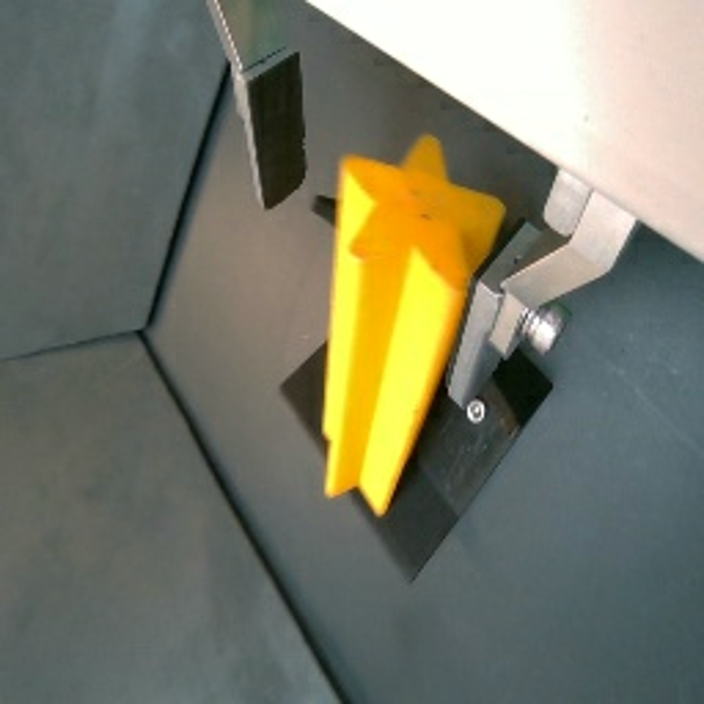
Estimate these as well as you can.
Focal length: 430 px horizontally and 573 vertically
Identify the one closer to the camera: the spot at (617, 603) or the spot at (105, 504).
spot at (617, 603)
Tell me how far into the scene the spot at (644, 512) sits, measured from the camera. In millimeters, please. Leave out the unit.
202
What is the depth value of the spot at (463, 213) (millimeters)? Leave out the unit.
136
